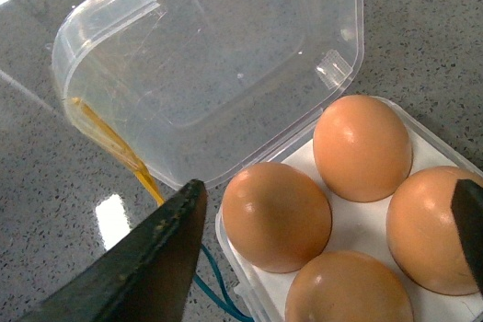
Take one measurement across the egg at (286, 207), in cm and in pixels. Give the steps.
Actual size: about 3.8 cm
Edge pixels: (234, 246), (316, 186)
Apparent size = sqrt((316 - 234)^2 + (246 - 186)^2) = 102 px
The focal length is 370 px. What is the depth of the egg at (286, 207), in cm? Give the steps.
Depth = focal length * actual size / apparent size = 370 * 3.8 / 102 = 13.8 cm
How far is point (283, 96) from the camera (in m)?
0.245
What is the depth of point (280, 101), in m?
0.244
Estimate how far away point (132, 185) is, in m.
0.227
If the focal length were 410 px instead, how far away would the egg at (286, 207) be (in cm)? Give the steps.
Depth = focal length * actual size / apparent size = 410 * 3.8 / 102 = 15.3 cm
